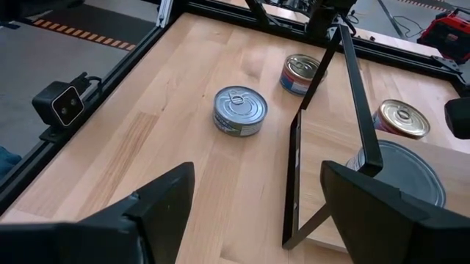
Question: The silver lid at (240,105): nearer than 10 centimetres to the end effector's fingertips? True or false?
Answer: false

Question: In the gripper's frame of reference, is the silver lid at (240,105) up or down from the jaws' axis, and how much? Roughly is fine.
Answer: You'd move 0.04 metres down.

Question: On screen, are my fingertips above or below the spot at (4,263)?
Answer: In the photo, the fingertips are above the spot at (4,263).

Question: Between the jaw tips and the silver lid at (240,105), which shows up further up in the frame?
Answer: In the frame, the silver lid at (240,105) appears further up.

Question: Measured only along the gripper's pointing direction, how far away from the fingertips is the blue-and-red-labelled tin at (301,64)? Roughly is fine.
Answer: 0.38 metres more.

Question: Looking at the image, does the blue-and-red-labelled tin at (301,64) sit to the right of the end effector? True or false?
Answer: true

